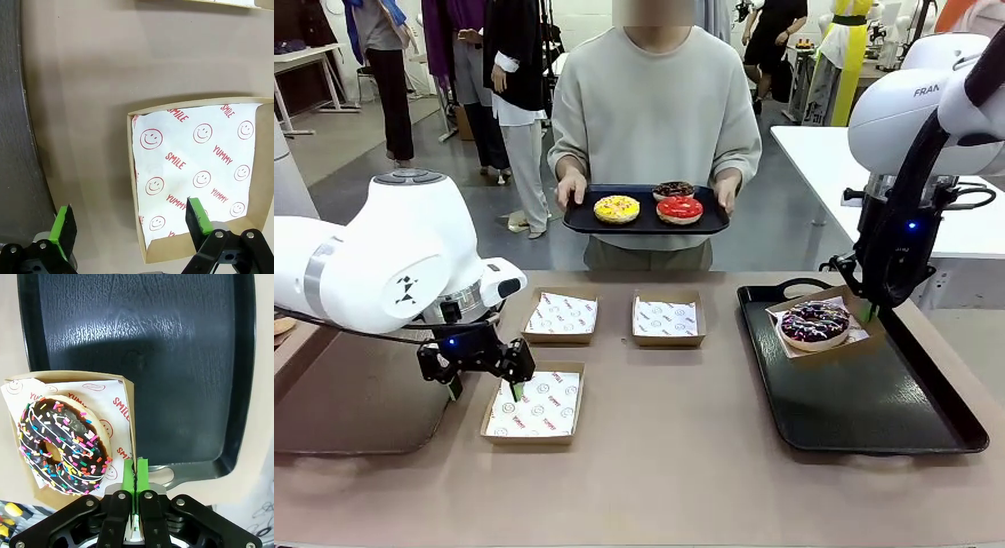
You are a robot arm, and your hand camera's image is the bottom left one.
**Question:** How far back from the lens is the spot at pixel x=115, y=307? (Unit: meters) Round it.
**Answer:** 0.23

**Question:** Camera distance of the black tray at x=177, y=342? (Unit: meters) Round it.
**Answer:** 0.24

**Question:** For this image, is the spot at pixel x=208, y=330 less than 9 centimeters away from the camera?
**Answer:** No

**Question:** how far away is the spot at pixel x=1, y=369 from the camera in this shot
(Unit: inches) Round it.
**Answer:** 10

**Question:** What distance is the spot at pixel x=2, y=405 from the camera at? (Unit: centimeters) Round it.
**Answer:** 29

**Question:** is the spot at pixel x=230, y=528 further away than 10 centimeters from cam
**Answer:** No

